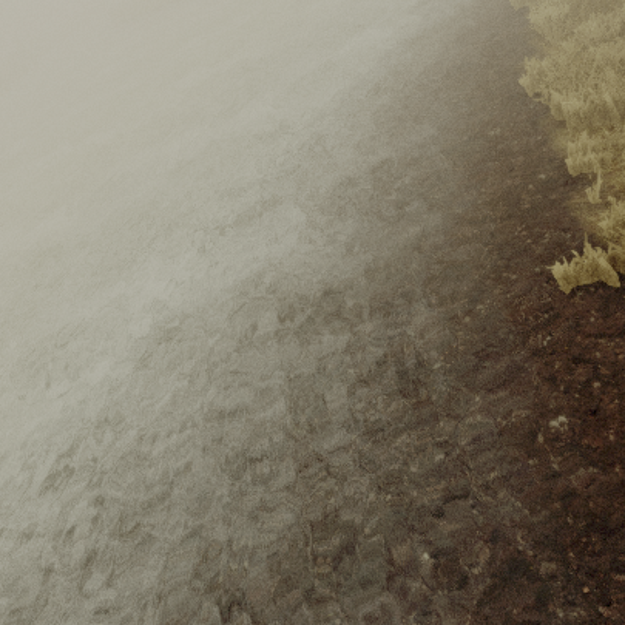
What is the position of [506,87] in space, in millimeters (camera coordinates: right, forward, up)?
(2645, 6328, 3067)

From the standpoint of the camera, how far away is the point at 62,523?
5085mm

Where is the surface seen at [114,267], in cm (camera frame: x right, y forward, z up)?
(-326, 850, 78)

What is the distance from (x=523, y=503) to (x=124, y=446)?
3.98 m

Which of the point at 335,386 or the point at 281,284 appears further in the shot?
the point at 281,284

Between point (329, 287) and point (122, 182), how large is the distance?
8031 mm

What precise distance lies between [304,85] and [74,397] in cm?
745

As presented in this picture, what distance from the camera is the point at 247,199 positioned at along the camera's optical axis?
308 inches

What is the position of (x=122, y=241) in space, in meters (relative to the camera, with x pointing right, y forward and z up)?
(-3.37, 9.11, 1.31)

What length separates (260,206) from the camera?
750 cm

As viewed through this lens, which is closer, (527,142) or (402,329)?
(402,329)

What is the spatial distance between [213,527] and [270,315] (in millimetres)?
2247

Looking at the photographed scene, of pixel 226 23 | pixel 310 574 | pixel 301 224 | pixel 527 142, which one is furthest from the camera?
pixel 226 23

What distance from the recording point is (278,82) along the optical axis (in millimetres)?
11167

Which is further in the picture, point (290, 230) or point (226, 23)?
point (226, 23)

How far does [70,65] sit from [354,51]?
29.6m

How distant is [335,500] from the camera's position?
3779 mm

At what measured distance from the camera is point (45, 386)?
6980 mm

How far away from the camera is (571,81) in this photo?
205 inches

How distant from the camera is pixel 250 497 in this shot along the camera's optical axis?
4.18 meters

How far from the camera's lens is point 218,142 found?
10.3 metres

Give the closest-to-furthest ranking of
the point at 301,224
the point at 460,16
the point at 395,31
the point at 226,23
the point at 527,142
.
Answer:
1. the point at 527,142
2. the point at 301,224
3. the point at 460,16
4. the point at 395,31
5. the point at 226,23
